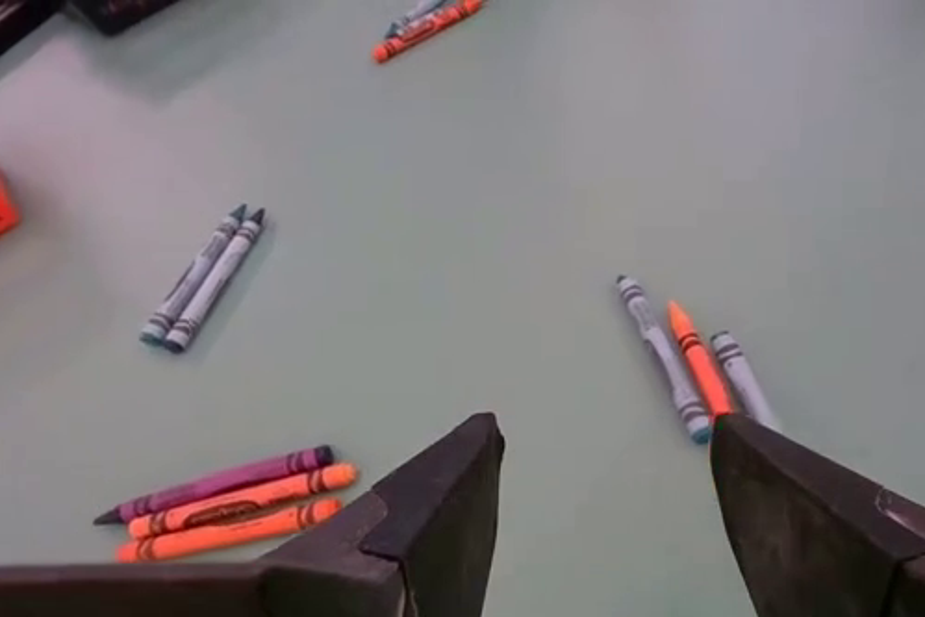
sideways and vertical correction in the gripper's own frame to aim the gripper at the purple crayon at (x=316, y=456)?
Left by 10.0 centimetres, then down by 6.3 centimetres.
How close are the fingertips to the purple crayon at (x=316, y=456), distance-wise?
Approx. 15.6 centimetres.
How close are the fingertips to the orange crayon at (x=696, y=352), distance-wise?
Approx. 13.4 centimetres.
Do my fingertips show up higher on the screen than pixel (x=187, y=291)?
No.
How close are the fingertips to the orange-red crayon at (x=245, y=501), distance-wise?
Approx. 17.2 centimetres.
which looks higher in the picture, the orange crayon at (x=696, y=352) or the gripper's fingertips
The orange crayon at (x=696, y=352).
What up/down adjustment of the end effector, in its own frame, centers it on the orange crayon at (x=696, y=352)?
Down by 2.9 centimetres.
